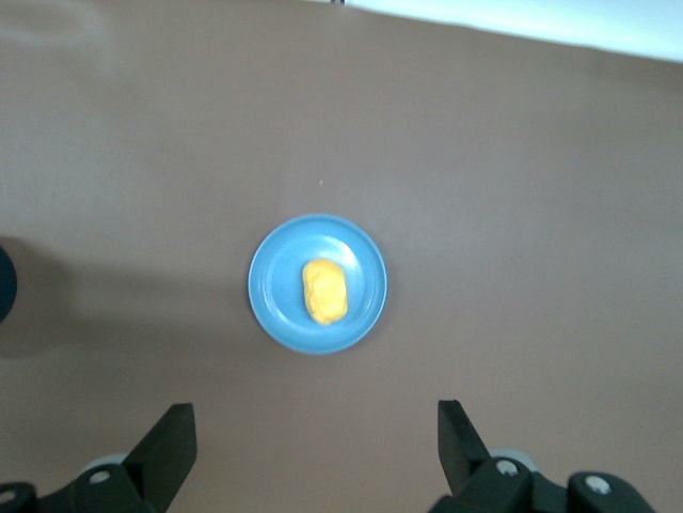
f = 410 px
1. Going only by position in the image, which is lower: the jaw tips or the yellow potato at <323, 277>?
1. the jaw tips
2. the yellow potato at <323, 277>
1
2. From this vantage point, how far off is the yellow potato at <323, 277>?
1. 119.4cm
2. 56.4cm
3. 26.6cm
2
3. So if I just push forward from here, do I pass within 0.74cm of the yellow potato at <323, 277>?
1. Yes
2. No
2
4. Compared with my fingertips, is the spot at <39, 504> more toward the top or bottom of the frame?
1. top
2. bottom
2
